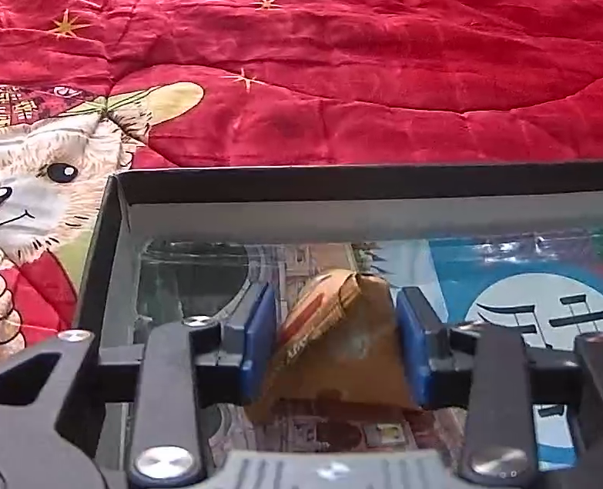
### What's the depth to the spot at pixel <266, 103>? Report lengths in centimetres. Leave out the unit.
28.5

### What's the 3D distance the spot at pixel <460, 9> to the spot at pixel <266, 103>? Report lengths in centimetres. Leave out the unit.
19.0

### Now find how far the spot at pixel <169, 94> is from the spot at pixel <194, 277>. Report lengths in centimetres. Leave out the unit.
12.9

